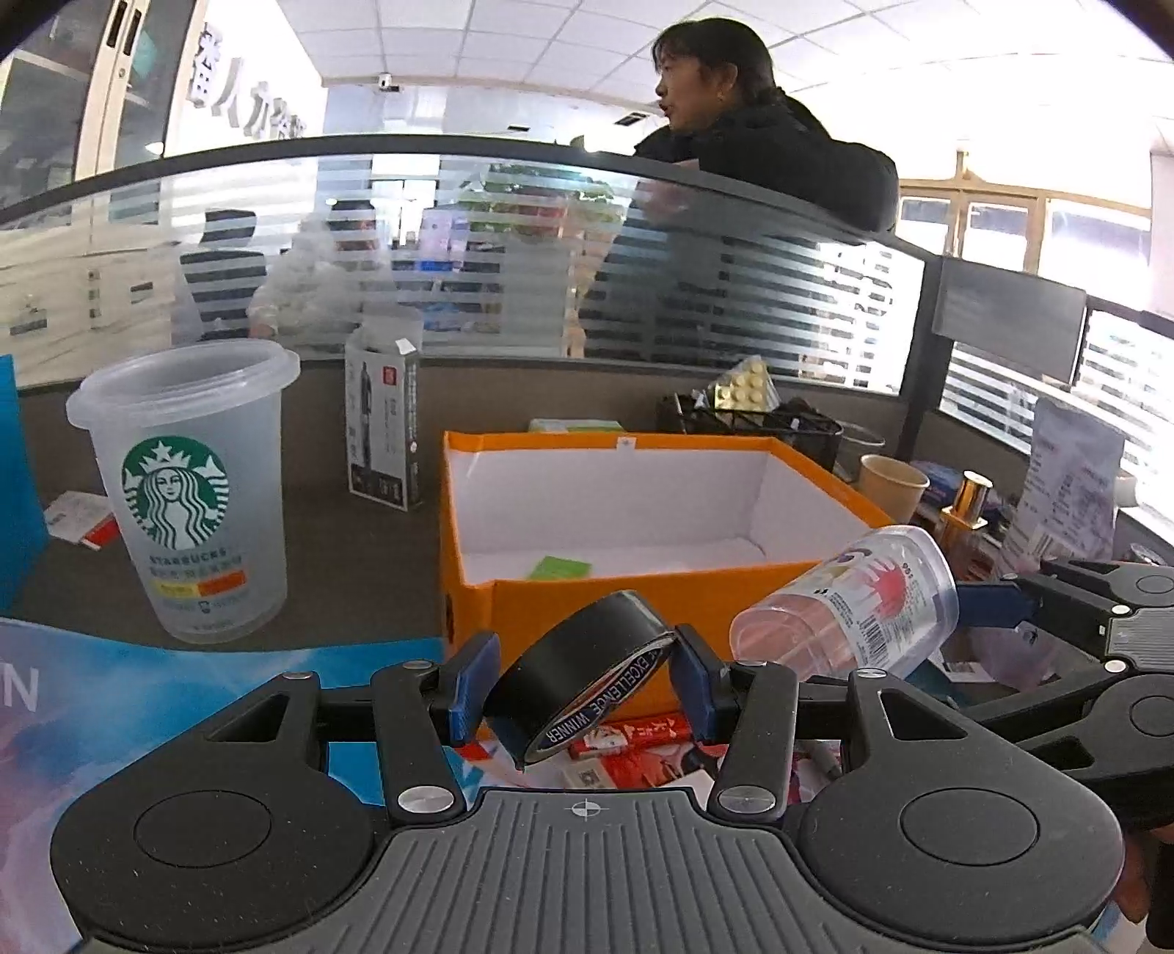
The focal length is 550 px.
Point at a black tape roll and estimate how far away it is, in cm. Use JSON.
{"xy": [605, 650], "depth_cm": 11.3}
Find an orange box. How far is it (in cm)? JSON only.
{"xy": [703, 525], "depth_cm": 48.7}
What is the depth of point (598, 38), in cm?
261.3
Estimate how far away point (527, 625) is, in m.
0.241
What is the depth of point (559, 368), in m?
0.534
